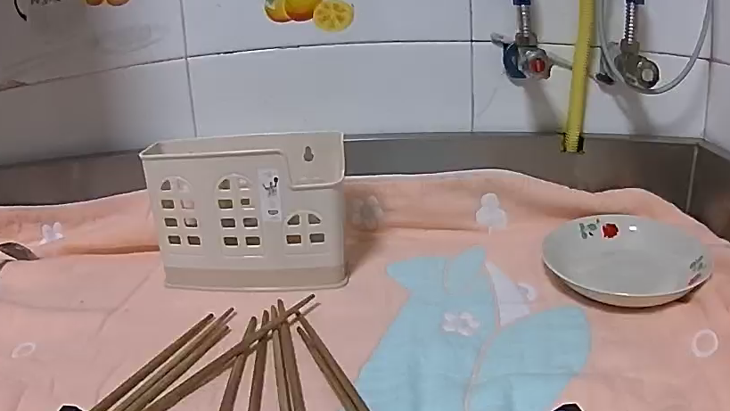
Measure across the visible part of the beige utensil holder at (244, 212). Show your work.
Actual span ~ 19.1 cm
Edges: (153, 218), (344, 210)
Span in pixels = sqrt((344 - 153)**2 + (218 - 210)**2) = 191 px
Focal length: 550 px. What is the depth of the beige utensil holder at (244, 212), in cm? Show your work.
Depth = focal length * actual span / span in pixels = 550 * 19.1 / 191 = 55.0 cm
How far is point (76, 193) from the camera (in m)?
0.669
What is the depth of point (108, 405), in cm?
39.3
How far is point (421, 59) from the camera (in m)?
0.590
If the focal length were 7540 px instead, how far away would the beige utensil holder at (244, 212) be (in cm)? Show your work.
Depth = focal length * actual span / span in pixels = 7540 * 19.1 / 191 = 754.0 cm
